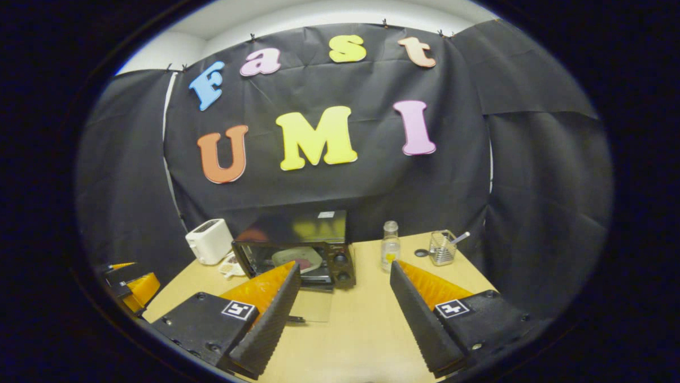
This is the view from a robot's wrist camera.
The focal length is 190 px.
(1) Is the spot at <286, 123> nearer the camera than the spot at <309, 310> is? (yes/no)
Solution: no
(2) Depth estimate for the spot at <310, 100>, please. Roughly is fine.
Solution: 29 in, roughly.
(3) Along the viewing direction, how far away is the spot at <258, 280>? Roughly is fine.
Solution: It's 4 in away.
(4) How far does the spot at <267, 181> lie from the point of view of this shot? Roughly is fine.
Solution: 31 in or so.
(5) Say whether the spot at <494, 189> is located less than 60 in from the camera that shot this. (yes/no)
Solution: yes
